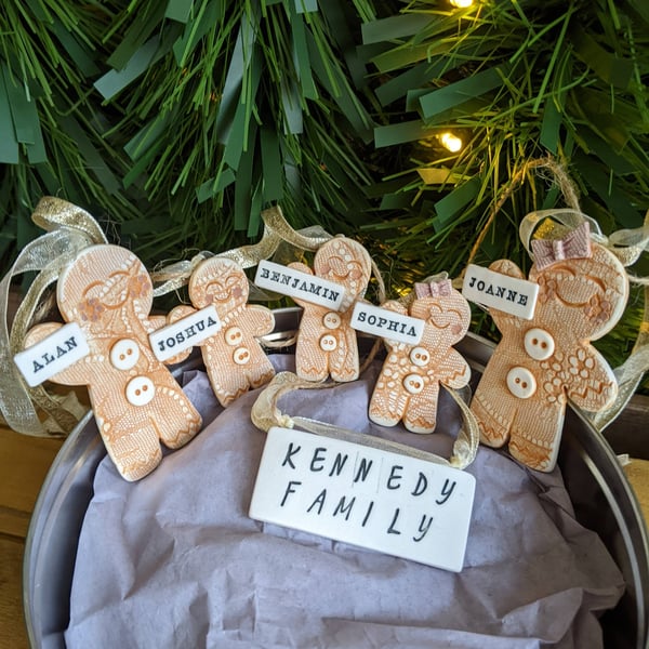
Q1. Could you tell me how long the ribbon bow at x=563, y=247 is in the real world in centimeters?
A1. About 2.1 centimeters.

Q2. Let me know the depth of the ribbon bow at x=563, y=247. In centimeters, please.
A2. About 35.8 centimeters.

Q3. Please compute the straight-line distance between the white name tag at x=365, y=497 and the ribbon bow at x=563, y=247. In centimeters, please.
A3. About 11.4 centimeters.

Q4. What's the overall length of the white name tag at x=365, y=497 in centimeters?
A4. About 7.8 centimeters.

